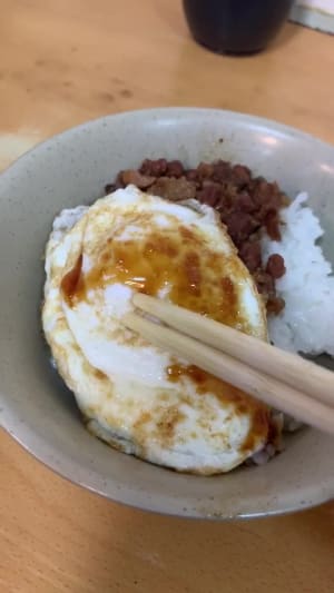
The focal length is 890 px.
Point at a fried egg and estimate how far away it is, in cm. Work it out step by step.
Location: (127, 362)
Endpoints: (105, 197), (200, 473)
Size in the image = √((200 − 105)² + (473 − 197)²) = 292 px
True size ≈ 9.3 cm
Distance from the camera = focal length × true size / size in the image = 890 × 9.3 / 292 = 28.3 cm
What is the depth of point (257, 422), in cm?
27.1
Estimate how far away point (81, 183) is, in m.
0.330
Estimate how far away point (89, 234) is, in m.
0.302
